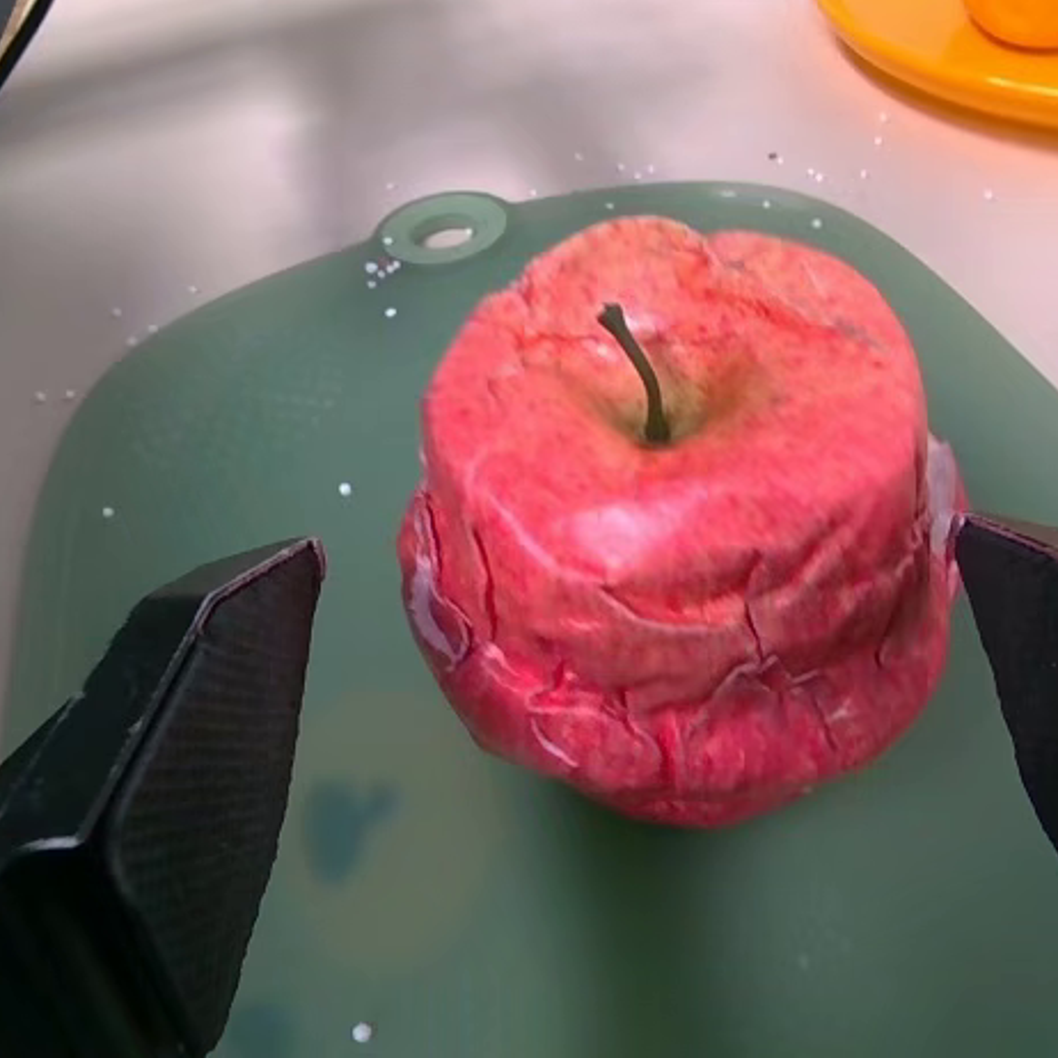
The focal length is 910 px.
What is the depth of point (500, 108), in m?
0.30
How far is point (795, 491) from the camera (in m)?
0.09
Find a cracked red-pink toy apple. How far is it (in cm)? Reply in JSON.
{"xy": [685, 621], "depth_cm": 9.4}
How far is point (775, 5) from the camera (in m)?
0.33
